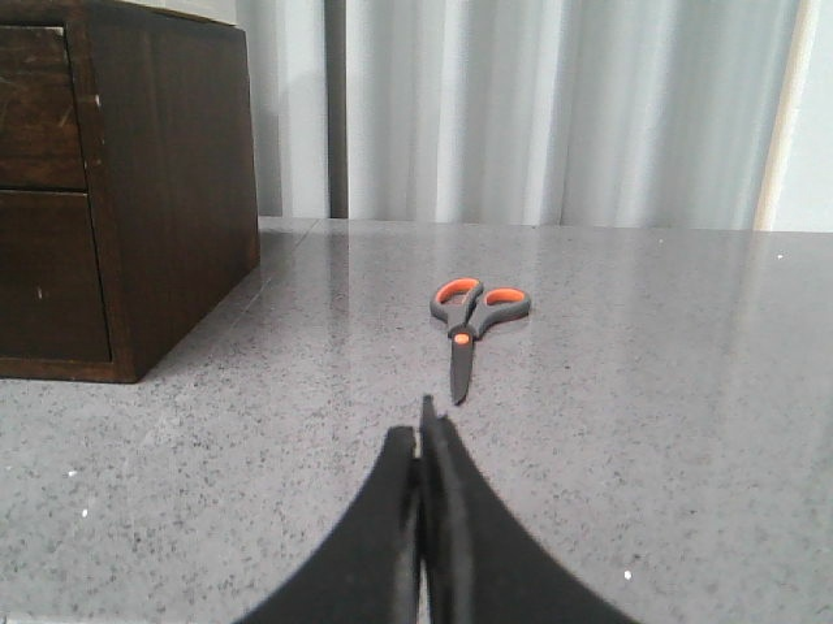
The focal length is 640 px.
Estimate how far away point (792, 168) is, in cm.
75.4
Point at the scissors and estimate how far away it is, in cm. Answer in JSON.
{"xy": [458, 304], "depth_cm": 52.1}
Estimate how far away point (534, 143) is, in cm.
77.4
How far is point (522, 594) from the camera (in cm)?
6.4
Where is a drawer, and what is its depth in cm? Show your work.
Pixel: (39, 124)
Edges: (42, 27), (42, 187)
Size in pixels = 187 − 27 = 160 px
True size ≈ 7.9 cm
Distance = focal length × true size / size in pixels = 640 × 7.9 / 160 = 31.6 cm
